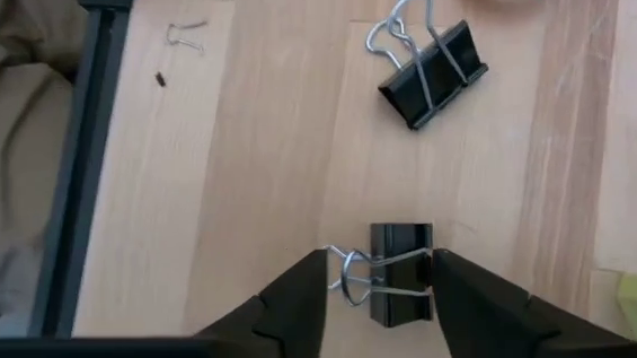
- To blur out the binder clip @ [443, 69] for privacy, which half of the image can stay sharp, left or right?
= left
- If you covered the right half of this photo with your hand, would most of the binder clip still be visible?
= no
